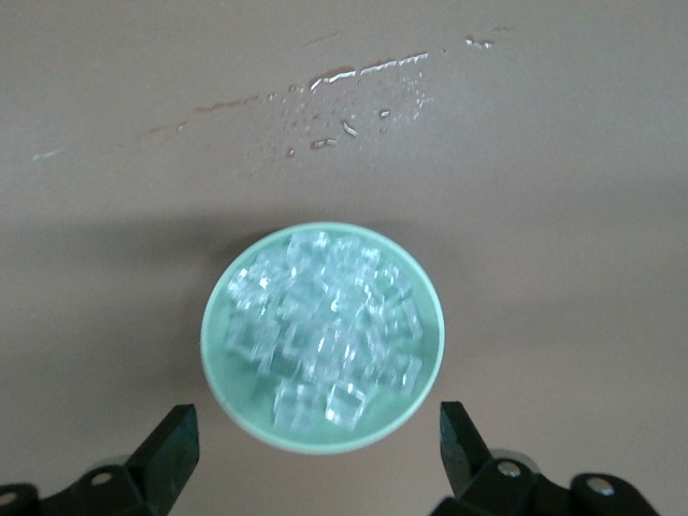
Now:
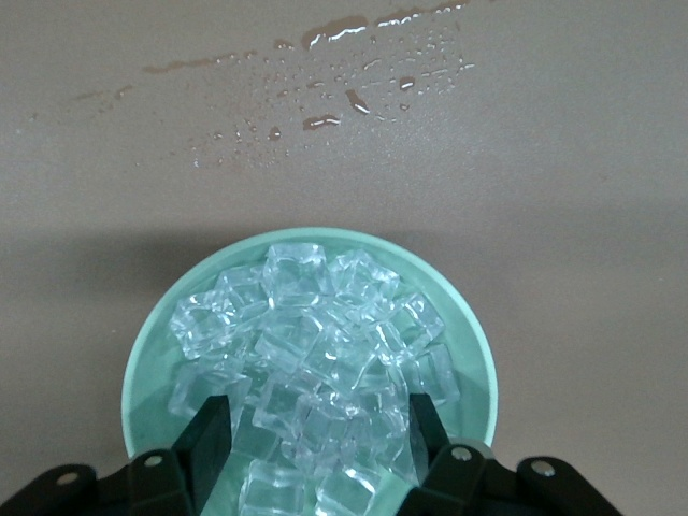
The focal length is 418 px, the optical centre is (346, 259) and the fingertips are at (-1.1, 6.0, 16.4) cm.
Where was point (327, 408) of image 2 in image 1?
[332, 343]
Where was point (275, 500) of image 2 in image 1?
[299, 406]
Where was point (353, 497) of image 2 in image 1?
[351, 401]
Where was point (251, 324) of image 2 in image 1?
[280, 286]
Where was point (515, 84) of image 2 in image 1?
[463, 111]
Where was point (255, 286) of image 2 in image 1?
[281, 261]
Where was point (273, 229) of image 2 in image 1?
[291, 220]
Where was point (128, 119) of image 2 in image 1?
[186, 145]
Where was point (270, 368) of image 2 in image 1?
[292, 317]
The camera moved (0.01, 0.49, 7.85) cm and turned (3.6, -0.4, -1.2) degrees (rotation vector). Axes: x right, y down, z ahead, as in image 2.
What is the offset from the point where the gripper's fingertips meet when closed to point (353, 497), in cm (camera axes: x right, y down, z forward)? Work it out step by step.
Same point in image 1: (351, 401)
Lens distortion: small
With the camera's turn undone = (351, 401) rotated by (-3.6, 0.4, 1.2) degrees = (351, 431)
Shift in y = 431 - 497 = -66 px
Pixels from centre = 431 - 259 = 172 px
Depth = (focal length × move down - pixels from centre × move ahead) / shift = (418 × 0.49 - 172 × 7.85) / (-66) = (204.82 - 1350.2) / (-66) = -1145.38 / (-66) = 17.4 cm
Right of the camera = (x - centre x) × depth / focal length = (353 - 346) × 17.4 / 418 = 0.3 cm
Down from the camera = (y - centre y) × depth / focal length = (497 - 259) × 17.4 / 418 = 9.9 cm
Offset = (right, down, depth) - fingertips = (0.3, 9.9, 17.4) - (-1.1, 6.0, 16.4) = (1.4, 3.9, 1.0) cm
Would the fingertips close on that exact spot? no
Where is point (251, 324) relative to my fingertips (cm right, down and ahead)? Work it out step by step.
Same point in image 1: (280, 286)
Lens distortion: small
With the camera's turn undone = (280, 286) rotated by (-3.6, 0.4, 1.2) degrees = (282, 311)
Shift in x = 282 - 251 = 31 px
Pixels from centre = 282 - 346 = -64 px
Depth = (focal length × move right - pixels from centre × move ahead) / shift = (418 × 0.01 - (-64) × 7.85) / 31 = (4.18 - (-502.4)) / 31 = 506.58 / 31 = 16.3 cm
Right of the camera = (x - centre x) × depth / focal length = (251 - 346) × 16.3 / 418 = -3.7 cm
Down from the camera = (y - centre y) × depth / focal length = (324 - 259) × 16.3 / 418 = 2.5 cm
Offset = (right, down, depth) - fingertips = (-3.7, 2.5, 16.3) - (-1.1, 6.0, 16.4) = (-2.6, -3.5, -0.1) cm
Would the fingertips close on that exact spot? no
